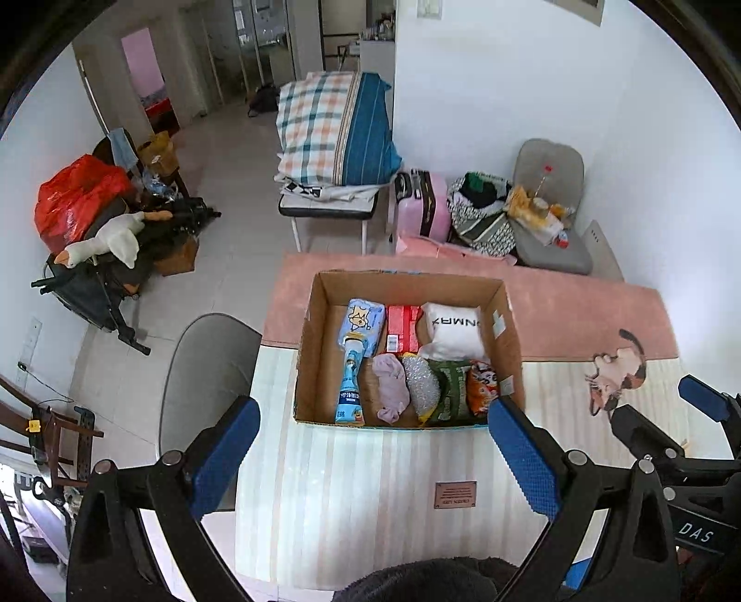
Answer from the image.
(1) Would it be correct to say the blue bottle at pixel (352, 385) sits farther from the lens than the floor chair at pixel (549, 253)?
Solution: No.
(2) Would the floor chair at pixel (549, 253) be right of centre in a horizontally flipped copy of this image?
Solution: No.
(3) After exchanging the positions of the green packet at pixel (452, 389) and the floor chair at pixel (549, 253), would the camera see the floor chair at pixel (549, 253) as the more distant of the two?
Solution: No.
